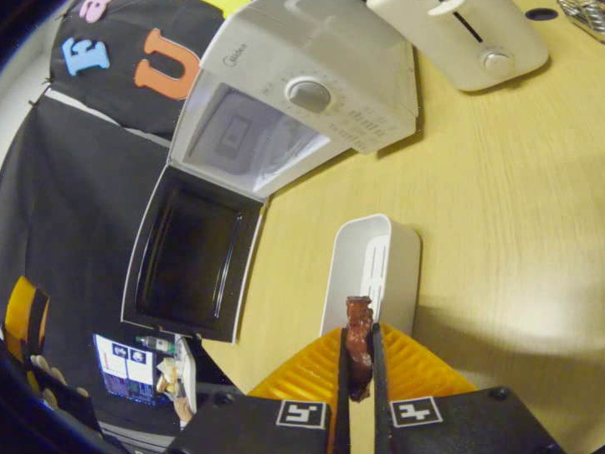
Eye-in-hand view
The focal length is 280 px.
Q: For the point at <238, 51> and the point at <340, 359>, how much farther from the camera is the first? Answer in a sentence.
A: The front-to-back separation from the point at <340, 359> back to the point at <238, 51> is 7 cm.
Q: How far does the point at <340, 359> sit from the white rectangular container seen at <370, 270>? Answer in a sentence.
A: As the crow flies, the white rectangular container seen at <370, 270> to the point at <340, 359> is 14 cm.
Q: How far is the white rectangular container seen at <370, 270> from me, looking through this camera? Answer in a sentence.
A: In this image, the depth of the white rectangular container seen at <370, 270> is roughly 23 cm.
